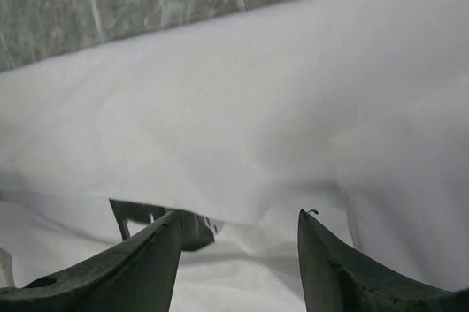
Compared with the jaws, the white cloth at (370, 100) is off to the right.
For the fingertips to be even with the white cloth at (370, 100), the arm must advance 4cm.
